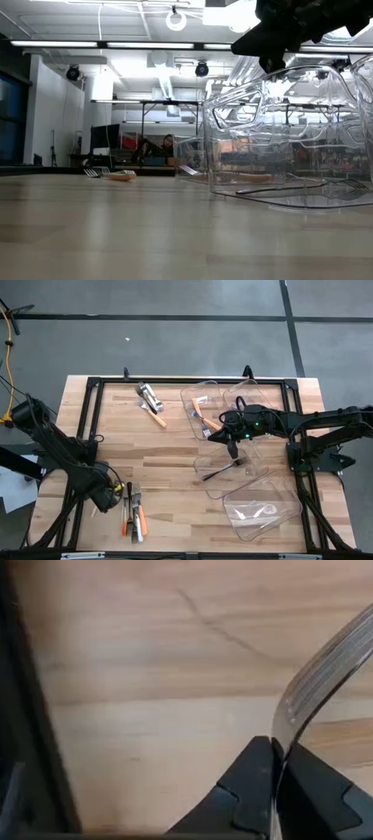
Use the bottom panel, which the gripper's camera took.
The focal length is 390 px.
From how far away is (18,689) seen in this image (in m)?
0.130

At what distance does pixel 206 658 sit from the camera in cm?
12.3

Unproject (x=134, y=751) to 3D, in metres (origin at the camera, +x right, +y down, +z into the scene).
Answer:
(-0.017, 0.018, 0.139)

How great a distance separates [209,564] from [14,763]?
84mm

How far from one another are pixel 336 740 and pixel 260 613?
0.159 feet

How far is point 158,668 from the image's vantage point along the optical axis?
127 millimetres

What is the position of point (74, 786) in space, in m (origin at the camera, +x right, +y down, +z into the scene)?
(-0.040, 0.032, 0.149)

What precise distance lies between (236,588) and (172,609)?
0.068 feet

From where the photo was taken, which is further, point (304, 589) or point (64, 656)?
point (64, 656)

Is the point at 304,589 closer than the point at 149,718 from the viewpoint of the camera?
Yes

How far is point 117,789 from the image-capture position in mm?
146

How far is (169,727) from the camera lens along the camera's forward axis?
0.438 feet

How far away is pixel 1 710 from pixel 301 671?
9.2 cm

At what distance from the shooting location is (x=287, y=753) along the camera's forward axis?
90 millimetres

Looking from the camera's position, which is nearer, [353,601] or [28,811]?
[353,601]

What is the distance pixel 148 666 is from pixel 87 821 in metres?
0.067

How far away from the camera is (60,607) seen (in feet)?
0.419

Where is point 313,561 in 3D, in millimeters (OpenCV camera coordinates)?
(37, -40, 106)

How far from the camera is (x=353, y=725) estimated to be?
0.392ft

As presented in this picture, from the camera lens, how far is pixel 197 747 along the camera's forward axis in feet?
0.438

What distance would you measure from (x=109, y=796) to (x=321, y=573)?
0.106m
